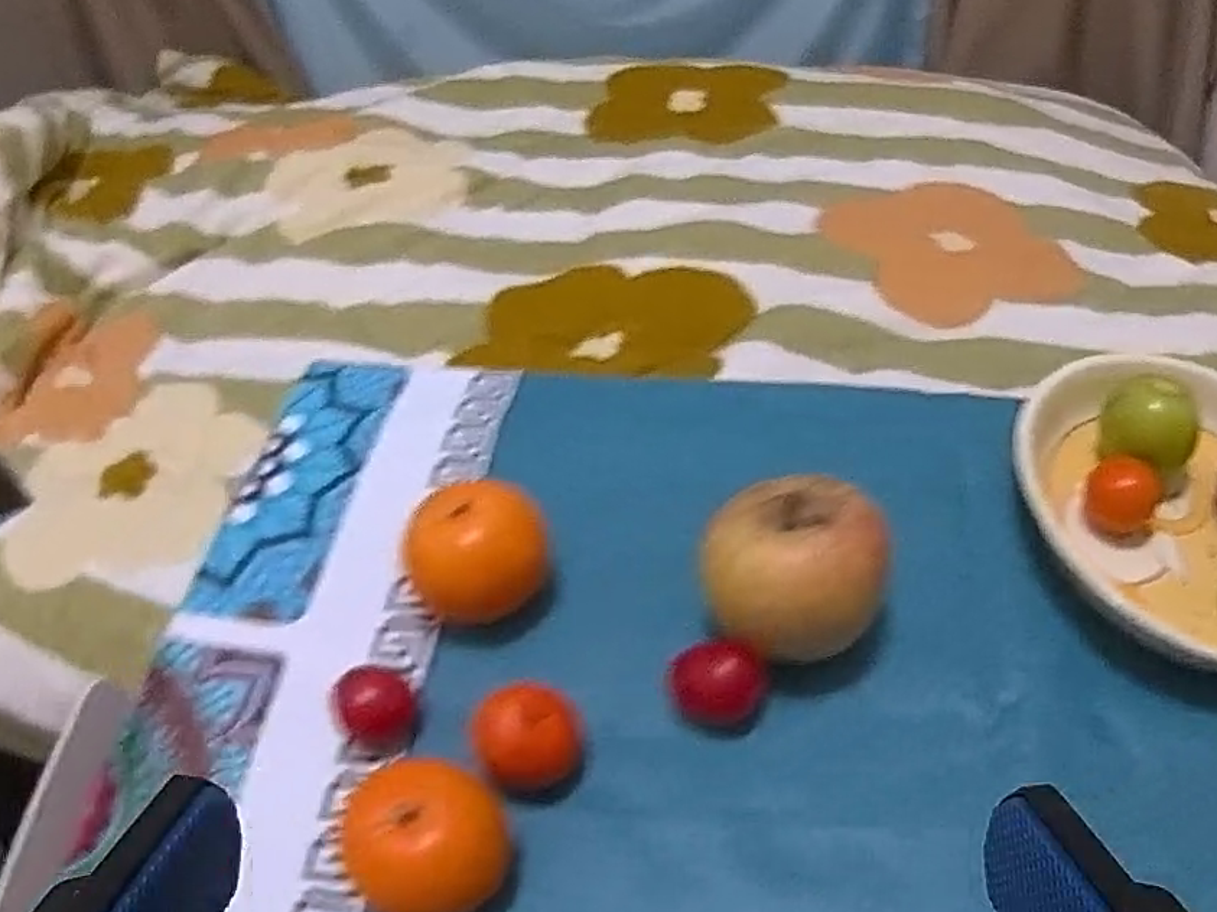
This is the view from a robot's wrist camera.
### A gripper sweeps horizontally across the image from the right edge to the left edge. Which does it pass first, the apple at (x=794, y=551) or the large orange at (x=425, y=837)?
The apple

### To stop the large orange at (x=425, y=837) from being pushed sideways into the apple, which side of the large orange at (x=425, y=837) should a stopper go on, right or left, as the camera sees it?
Right

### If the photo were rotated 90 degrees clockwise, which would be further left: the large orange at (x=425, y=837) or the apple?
The large orange

